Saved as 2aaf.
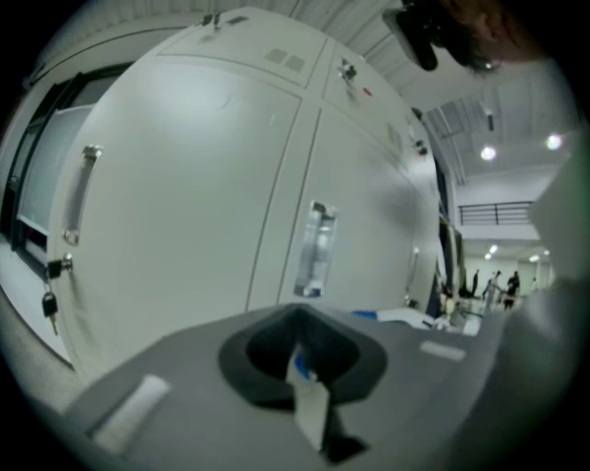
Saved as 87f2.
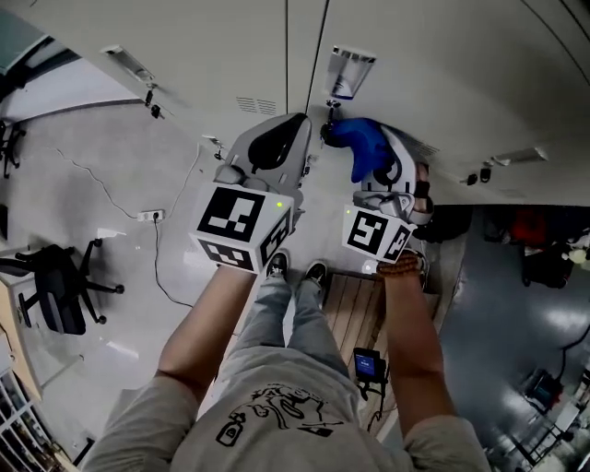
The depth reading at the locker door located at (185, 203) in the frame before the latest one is 103 millimetres.
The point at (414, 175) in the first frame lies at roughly 290 millimetres from the camera.
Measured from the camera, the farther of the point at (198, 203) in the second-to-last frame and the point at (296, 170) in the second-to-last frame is the point at (296, 170) in the second-to-last frame.
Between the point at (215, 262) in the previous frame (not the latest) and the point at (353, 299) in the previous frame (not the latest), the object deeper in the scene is the point at (353, 299) in the previous frame (not the latest).
